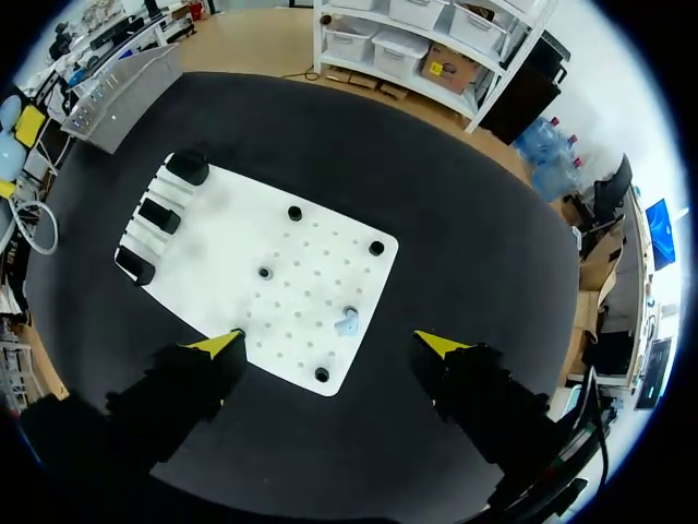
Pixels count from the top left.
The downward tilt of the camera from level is 77 deg.
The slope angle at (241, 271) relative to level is 0 deg.
